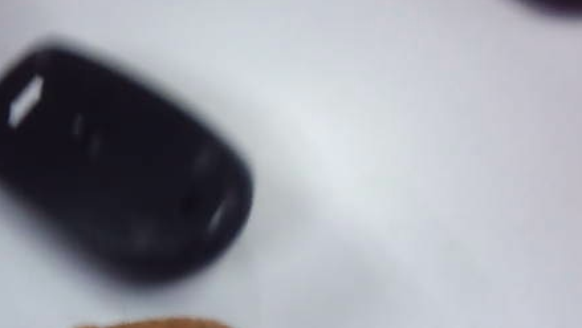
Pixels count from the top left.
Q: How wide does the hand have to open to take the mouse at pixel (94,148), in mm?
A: 51 millimetres
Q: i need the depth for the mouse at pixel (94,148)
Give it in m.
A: 0.178 metres
